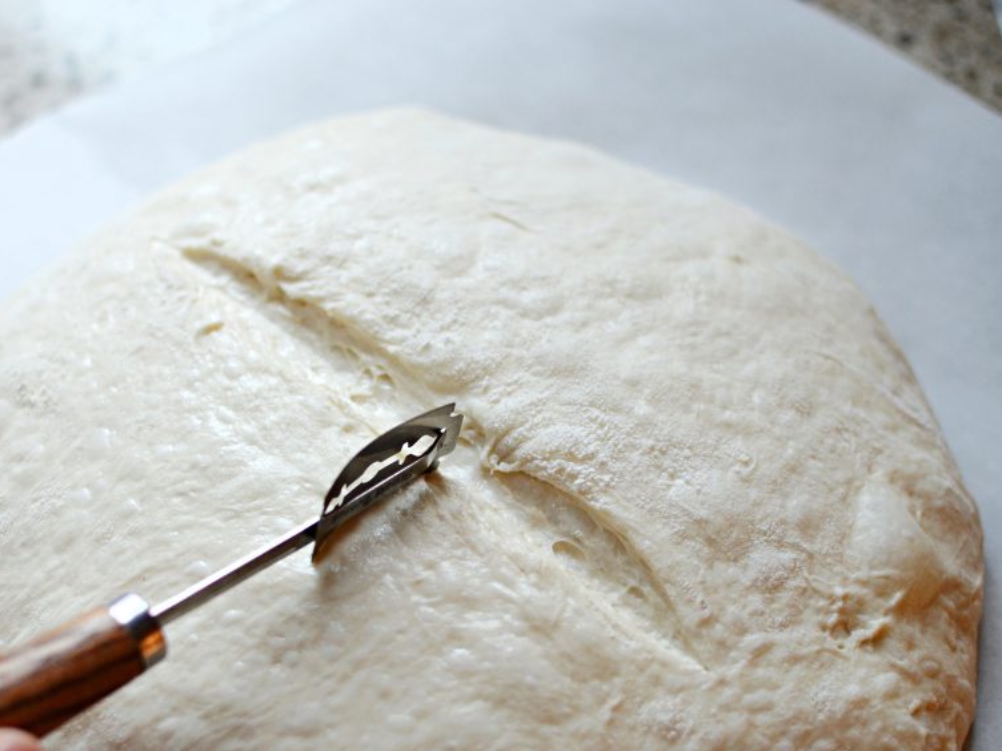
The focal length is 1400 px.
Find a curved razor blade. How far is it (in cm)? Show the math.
Position in the image: (387, 466)
Edges: (313, 541), (459, 413)
Apparent span = sqrt((459 - 313)**2 + (541 - 413)**2) = 194 px
Physical span ~ 4.1 cm
Distance = focal length * physical span / apparent span = 1400 * 4.1 / 194 = 29.6 cm
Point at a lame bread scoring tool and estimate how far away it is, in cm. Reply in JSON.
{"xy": [73, 655], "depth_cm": 23.5}
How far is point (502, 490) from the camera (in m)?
0.312
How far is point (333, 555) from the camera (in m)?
0.293
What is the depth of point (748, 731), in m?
0.285
